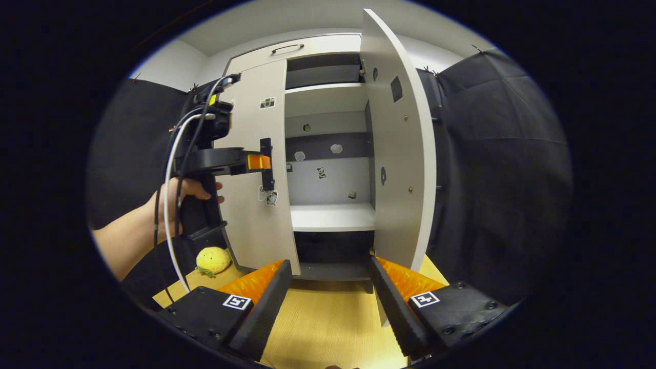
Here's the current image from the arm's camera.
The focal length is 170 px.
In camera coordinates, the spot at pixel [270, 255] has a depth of 43.1 cm.
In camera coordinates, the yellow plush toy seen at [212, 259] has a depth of 53.9 cm.
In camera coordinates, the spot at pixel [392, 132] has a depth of 23.6 cm.
